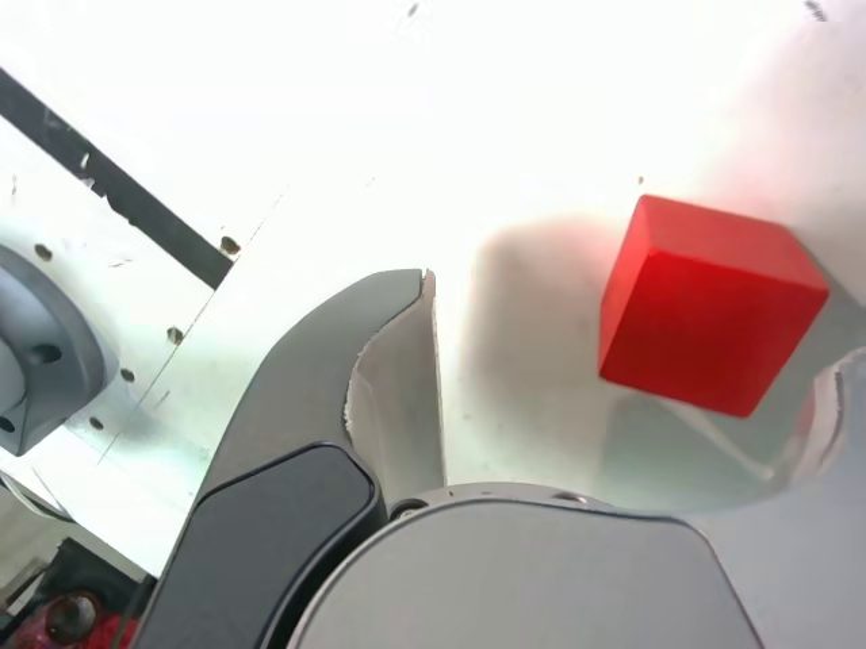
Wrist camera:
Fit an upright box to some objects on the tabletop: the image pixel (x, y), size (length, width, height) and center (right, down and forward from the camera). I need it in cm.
1. red cube: [704, 307], [4.1, 4.0, 4.1], [7.0, -0.9, 14.4] cm

